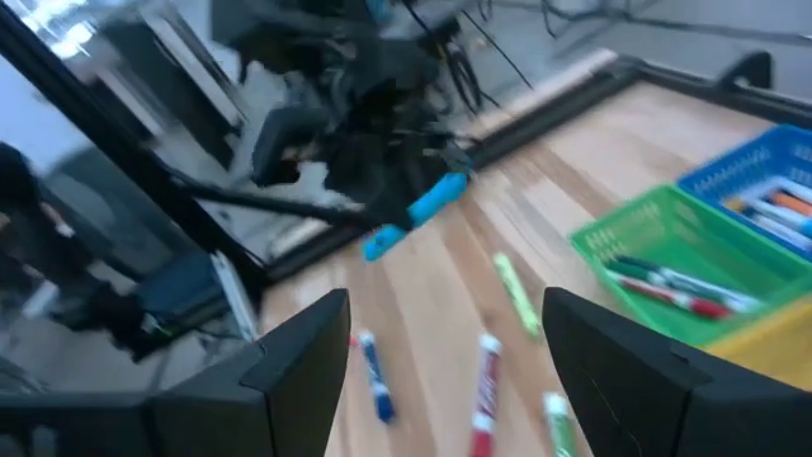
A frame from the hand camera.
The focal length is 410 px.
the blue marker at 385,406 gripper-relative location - 3 cm left, 26 cm down, 23 cm forward.
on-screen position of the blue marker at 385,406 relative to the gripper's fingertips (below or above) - Below.
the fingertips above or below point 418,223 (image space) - Below.
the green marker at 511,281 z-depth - 45 cm.
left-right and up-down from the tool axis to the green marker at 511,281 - 10 cm right, 16 cm down.
